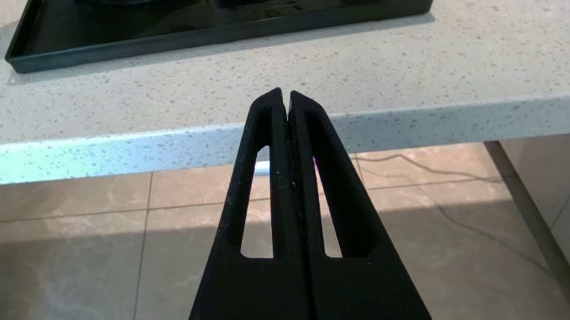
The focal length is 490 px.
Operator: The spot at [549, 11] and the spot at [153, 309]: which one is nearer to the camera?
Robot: spot at [549, 11]
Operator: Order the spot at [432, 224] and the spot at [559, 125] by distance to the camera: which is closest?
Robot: spot at [559, 125]
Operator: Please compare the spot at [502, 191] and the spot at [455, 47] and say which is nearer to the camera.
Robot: spot at [455, 47]
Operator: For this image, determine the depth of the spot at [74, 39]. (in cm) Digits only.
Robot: 40.6
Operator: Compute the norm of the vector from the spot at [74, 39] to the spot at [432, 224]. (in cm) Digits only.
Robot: 107.9
